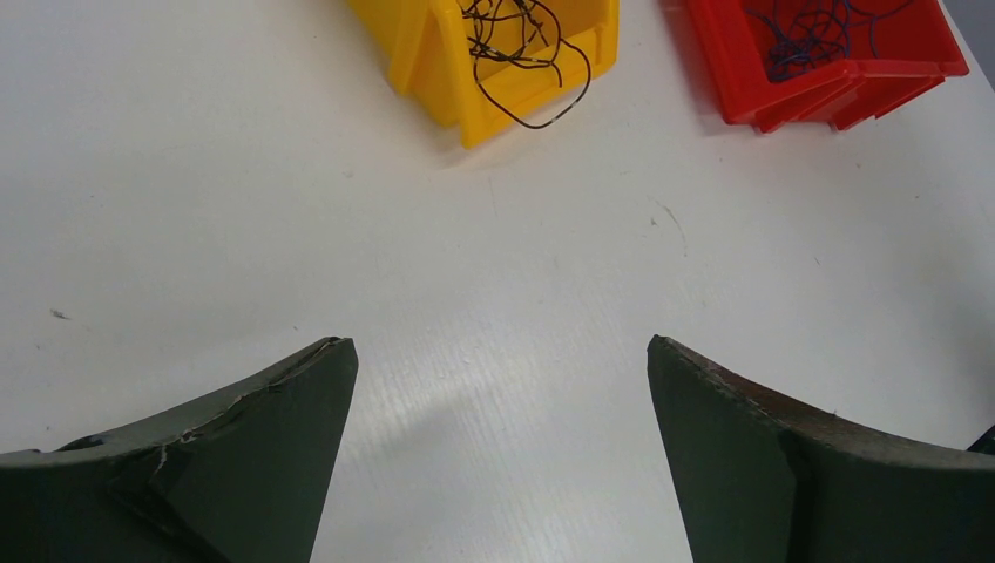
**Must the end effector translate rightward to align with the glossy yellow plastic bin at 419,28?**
no

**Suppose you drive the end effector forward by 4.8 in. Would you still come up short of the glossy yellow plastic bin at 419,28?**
yes

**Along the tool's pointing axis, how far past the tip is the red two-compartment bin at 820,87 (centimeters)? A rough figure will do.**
Something like 22 cm.

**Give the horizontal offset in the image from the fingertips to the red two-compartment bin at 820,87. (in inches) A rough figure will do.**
Maybe 8 in to the right.

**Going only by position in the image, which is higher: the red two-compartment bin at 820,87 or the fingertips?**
In the image, the red two-compartment bin at 820,87 appears higher than the fingertips.

